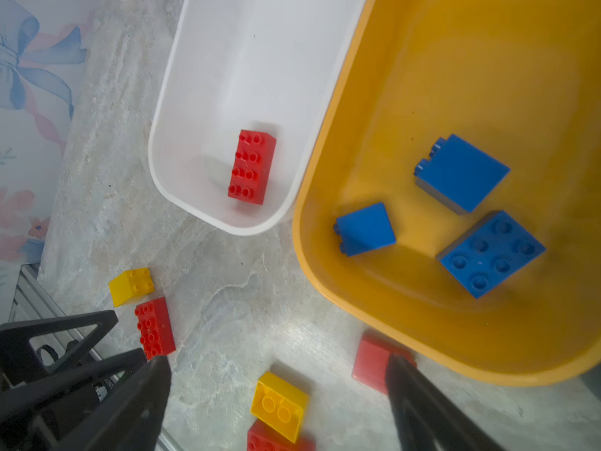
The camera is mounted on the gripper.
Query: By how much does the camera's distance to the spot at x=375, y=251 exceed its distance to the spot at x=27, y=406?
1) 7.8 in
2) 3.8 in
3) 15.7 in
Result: 2
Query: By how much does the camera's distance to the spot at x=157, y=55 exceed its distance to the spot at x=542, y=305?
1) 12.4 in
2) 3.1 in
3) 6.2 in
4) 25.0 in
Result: 3
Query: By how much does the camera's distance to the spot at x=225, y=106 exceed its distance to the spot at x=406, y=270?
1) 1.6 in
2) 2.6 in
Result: 2
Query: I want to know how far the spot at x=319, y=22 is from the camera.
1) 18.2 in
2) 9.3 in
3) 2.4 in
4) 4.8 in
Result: 2
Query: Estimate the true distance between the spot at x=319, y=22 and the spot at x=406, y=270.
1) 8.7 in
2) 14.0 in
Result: 1
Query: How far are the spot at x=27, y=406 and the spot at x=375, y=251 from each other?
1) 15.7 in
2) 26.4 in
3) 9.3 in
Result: 3
